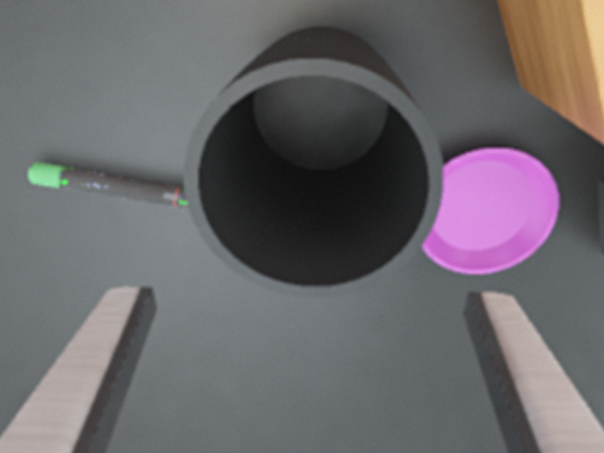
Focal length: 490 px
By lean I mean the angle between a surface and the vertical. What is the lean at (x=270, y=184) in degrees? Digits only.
2
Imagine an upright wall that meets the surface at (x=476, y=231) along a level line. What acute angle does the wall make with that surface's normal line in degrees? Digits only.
0
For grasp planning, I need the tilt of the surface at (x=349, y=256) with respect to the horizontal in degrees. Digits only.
89
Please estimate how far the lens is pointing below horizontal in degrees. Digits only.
61
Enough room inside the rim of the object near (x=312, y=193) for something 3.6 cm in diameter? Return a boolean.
True
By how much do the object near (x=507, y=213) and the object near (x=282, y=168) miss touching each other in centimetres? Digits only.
2.4
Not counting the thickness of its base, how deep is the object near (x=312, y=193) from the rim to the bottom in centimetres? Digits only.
8.6
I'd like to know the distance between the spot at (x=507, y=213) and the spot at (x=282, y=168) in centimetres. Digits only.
10.8
